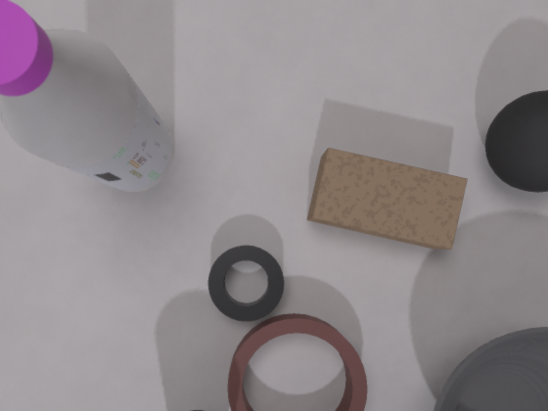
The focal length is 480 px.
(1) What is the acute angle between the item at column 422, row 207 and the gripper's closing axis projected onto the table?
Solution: 13 deg
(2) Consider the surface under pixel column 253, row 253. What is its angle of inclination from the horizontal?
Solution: 0 deg
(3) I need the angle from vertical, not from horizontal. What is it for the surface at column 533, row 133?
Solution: 53 deg
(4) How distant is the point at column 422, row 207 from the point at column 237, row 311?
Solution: 14 cm
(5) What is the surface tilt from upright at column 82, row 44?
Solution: 25 deg
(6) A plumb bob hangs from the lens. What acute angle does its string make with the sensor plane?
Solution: 85 deg
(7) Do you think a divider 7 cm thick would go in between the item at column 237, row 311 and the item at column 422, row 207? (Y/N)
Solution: N
